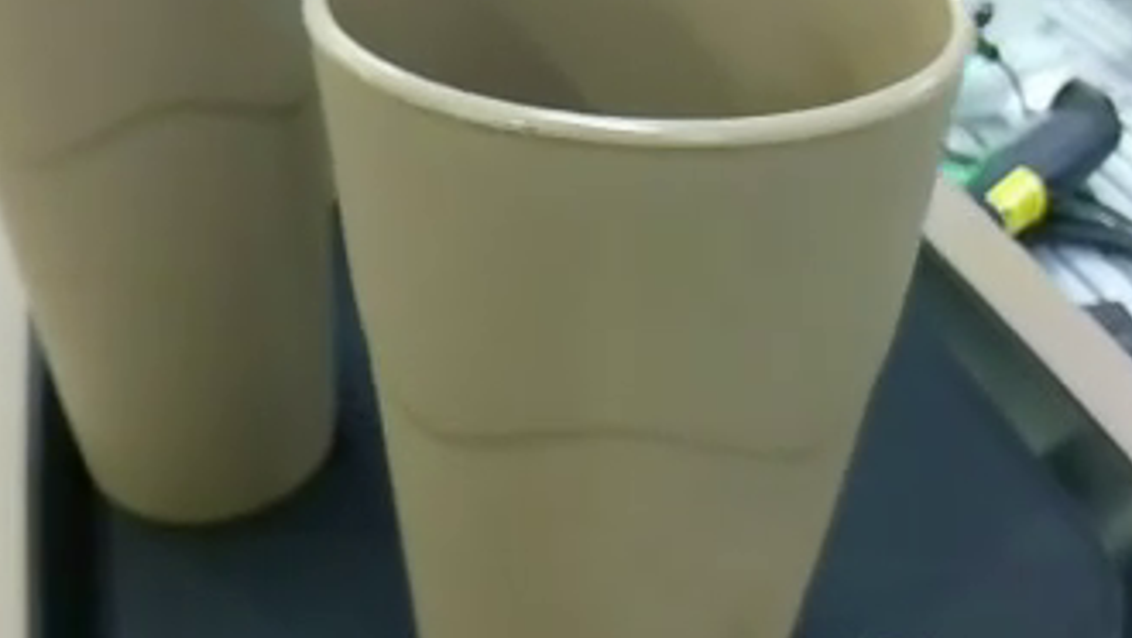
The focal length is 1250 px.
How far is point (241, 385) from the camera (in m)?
0.274
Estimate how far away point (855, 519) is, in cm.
28.9
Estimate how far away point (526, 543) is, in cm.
16.8
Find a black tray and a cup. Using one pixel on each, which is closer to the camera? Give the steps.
Black tray: at (999, 547), depth ≈ 27.7 cm
Cup: at (608, 523), depth ≈ 16.0 cm
Depths: 16.0 < 27.7
Closer: cup
